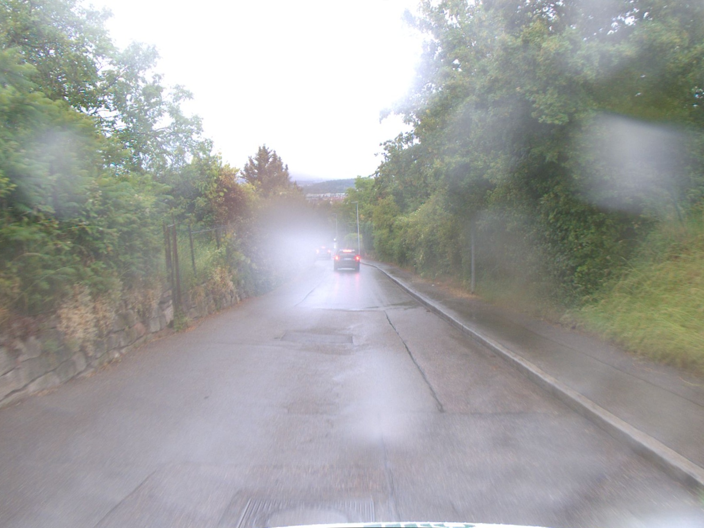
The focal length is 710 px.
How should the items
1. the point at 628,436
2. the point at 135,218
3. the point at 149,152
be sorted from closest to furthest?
the point at 628,436 → the point at 135,218 → the point at 149,152

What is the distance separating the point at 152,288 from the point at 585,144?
744 cm

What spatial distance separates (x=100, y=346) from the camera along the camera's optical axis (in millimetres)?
9028

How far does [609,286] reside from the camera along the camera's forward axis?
12.1 metres

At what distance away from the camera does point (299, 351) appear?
34.0 feet

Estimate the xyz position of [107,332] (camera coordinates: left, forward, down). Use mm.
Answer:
(3204, 9461, 855)

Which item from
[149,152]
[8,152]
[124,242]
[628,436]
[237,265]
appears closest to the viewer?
[628,436]

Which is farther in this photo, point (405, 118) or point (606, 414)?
point (405, 118)

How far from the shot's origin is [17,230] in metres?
6.95

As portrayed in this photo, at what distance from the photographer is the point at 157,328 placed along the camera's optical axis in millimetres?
11840

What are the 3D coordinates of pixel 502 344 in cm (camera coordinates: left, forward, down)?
(-229, 1072, 116)

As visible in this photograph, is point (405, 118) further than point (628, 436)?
Yes

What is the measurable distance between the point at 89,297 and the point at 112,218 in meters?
1.54

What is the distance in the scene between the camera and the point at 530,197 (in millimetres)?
14975

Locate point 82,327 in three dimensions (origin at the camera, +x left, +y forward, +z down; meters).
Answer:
(3.13, 8.39, 0.70)

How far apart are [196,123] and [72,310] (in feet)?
47.4

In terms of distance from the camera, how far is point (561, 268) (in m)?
13.7

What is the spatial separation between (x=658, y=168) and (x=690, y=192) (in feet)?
2.41

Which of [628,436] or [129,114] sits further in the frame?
[129,114]

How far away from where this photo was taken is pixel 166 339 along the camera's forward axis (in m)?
11.3

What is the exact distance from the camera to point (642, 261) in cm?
1071

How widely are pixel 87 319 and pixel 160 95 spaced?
44.0ft

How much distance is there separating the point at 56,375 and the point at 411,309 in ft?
37.9
